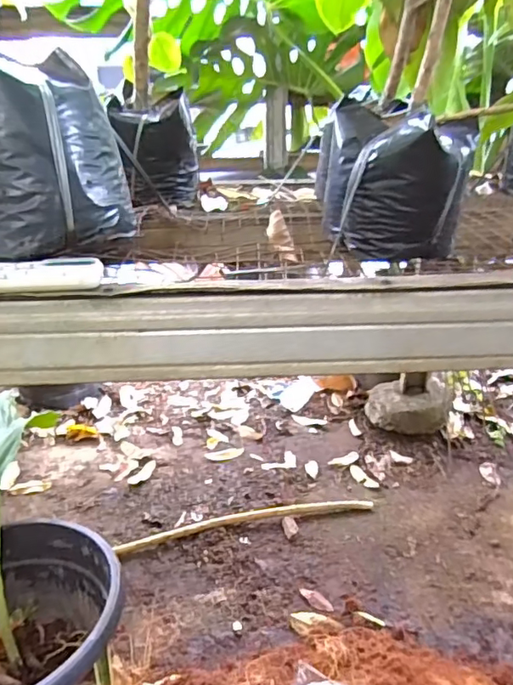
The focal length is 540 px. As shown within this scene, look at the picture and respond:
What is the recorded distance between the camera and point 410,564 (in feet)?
3.654

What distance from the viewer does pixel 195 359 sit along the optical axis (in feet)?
1.571

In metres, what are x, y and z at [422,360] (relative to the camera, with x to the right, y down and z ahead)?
(0.155, 0.017, 0.502)

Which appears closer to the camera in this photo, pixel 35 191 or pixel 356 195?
pixel 35 191

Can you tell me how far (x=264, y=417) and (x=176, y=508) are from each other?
45.4 centimetres

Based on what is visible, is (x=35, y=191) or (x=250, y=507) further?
(x=250, y=507)

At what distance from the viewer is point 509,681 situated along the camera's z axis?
0.858 metres

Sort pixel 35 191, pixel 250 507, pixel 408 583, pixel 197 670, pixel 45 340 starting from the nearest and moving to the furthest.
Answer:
1. pixel 45 340
2. pixel 35 191
3. pixel 197 670
4. pixel 408 583
5. pixel 250 507

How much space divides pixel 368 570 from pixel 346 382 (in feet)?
2.518

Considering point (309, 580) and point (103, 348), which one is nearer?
point (103, 348)

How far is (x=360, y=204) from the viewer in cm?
59.2

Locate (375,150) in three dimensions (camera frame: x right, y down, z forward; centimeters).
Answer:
(12.5, -20.1, 56.4)

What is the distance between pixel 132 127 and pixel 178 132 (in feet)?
0.234

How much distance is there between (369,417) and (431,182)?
3.572 ft

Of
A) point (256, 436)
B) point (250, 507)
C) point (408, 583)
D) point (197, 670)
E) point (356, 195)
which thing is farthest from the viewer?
point (256, 436)

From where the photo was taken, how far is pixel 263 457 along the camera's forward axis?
145.8cm

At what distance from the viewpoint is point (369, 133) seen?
58.4 centimetres

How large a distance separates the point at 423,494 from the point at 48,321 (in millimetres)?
1109

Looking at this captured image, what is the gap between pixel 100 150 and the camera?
557 millimetres

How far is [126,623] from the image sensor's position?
98.3 centimetres

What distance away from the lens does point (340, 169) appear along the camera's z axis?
1.969 feet

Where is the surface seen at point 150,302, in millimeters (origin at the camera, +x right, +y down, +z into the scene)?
(-91, -34, 465)

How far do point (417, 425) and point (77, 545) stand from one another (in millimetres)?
959
